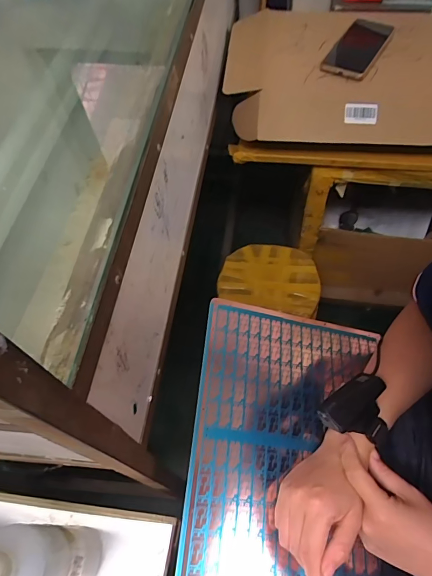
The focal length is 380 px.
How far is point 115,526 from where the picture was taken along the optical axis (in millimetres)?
443

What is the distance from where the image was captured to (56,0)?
963 millimetres

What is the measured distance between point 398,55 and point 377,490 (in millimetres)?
711

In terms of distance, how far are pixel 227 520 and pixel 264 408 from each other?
12.3 centimetres

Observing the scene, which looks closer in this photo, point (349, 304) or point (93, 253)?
point (93, 253)

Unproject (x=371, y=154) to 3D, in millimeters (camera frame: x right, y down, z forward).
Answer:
(267, -218, 653)

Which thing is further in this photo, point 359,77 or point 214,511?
point 359,77

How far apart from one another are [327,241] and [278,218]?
0.68 m

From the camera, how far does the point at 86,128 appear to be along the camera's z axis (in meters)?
1.33

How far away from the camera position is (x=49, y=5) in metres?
0.99

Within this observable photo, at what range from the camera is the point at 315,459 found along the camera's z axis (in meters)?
0.37

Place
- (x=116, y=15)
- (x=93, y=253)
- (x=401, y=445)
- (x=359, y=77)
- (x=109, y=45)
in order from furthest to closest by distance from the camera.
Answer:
(x=109, y=45), (x=116, y=15), (x=359, y=77), (x=401, y=445), (x=93, y=253)

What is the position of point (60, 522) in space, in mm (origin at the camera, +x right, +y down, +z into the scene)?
(-189, 293, 448)

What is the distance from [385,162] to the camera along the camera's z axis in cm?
66.6

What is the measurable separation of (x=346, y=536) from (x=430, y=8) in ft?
3.03

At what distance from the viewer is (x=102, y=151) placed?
140.1 centimetres

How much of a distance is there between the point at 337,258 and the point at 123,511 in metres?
0.74

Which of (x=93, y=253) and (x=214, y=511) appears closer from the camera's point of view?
(x=93, y=253)

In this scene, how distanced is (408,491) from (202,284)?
1.32 metres

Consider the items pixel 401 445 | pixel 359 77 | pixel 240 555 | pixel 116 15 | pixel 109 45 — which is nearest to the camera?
pixel 240 555

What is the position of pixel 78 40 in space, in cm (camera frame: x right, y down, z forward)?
(-34.1, -61.6, 108.9)

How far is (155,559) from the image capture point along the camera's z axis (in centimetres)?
41.5

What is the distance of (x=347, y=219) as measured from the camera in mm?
1079
